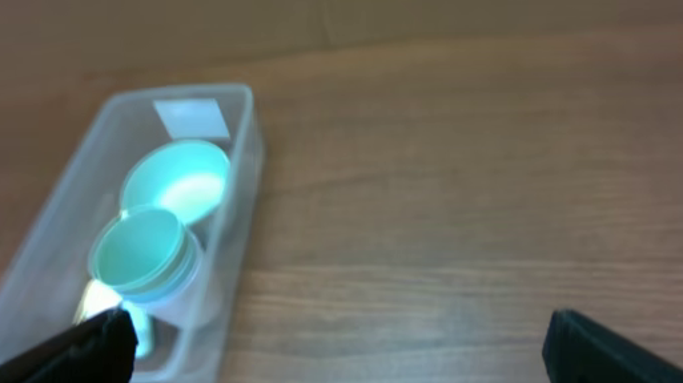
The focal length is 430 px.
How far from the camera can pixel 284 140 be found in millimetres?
566

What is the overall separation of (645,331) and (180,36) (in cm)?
68.8

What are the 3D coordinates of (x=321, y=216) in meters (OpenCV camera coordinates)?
(-0.022, 0.027, 0.487)

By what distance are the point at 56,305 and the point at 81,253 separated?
0.058 metres

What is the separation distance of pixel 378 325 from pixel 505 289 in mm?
123

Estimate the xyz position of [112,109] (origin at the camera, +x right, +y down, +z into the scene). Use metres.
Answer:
(-0.270, -0.097, 0.499)

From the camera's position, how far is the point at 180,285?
349 mm

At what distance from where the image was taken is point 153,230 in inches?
15.06

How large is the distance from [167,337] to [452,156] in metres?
0.366

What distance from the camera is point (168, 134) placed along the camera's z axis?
1.822ft

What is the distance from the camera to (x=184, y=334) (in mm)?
326

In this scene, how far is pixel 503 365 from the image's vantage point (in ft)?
1.221

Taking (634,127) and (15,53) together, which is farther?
(15,53)

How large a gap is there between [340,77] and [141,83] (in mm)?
331

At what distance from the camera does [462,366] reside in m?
0.376

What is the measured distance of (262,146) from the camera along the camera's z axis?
0.549m

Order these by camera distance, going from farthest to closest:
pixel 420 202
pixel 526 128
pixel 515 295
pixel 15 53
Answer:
pixel 15 53 → pixel 526 128 → pixel 420 202 → pixel 515 295

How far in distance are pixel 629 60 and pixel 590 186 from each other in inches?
8.81

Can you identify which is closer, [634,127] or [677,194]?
[677,194]

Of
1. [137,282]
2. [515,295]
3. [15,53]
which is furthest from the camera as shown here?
[15,53]

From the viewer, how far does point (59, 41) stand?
2.219 ft

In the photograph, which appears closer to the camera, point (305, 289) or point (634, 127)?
point (305, 289)

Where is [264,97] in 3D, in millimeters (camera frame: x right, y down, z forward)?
(-112, -137, 622)
